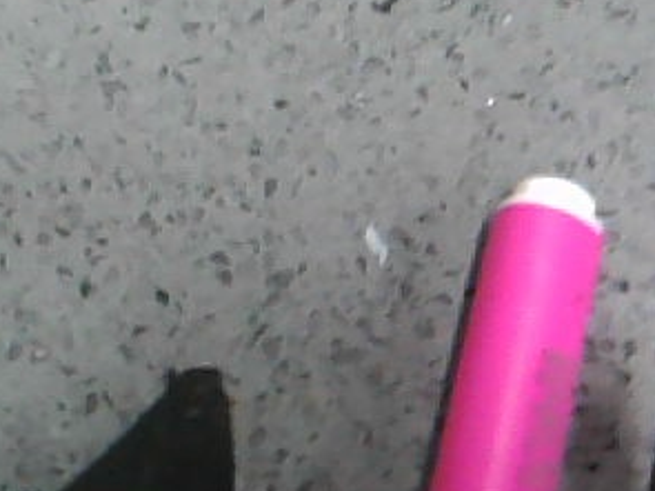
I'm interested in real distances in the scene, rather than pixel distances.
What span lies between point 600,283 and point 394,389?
0.03 m

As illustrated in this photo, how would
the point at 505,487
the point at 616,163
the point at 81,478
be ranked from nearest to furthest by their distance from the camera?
the point at 81,478, the point at 505,487, the point at 616,163

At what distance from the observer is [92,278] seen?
169 mm

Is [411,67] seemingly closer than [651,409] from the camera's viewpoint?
No

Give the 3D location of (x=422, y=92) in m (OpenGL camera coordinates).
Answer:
(0.015, 0.024, -0.169)

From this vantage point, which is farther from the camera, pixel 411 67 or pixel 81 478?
pixel 411 67

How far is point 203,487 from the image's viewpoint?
0.11 m

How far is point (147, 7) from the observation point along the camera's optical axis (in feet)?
0.61

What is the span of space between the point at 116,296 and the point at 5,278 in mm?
18

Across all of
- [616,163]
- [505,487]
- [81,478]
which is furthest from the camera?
[616,163]

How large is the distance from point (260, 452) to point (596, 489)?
4.5cm

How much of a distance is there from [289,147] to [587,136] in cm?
4.6

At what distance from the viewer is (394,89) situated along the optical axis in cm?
17.0

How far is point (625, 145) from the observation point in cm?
15.9

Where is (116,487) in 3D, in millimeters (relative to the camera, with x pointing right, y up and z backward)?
(-16, -19, -90)

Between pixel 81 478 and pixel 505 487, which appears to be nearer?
pixel 81 478

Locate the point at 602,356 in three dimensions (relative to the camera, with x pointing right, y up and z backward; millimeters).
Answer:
(38, -15, -149)

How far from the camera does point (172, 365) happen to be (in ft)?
0.53

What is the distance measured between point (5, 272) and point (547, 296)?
0.08 meters

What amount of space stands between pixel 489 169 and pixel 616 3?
3.5 cm

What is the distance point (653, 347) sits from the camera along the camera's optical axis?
14.8 cm

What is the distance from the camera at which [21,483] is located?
16.0 centimetres

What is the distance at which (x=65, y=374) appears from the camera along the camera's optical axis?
164mm
